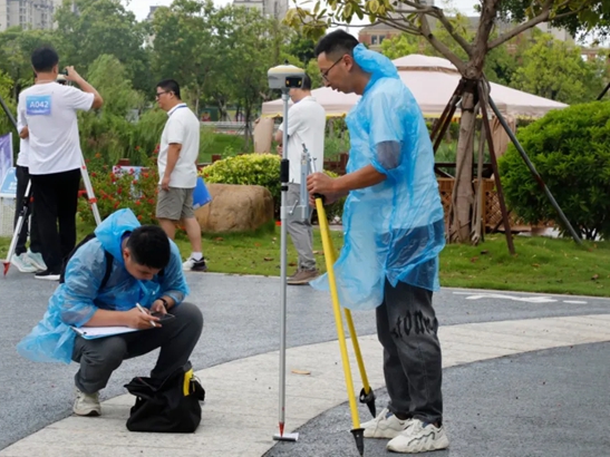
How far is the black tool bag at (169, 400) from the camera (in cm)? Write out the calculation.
Edges: (127, 390), (204, 390)
Real size ≈ 34.5 cm
Apparent size = 204 - 127 = 77 px
Focal length ≈ 1150 px
Depth = focal length * real size / apparent size = 1150 * 34.5 / 77 = 515.3 cm
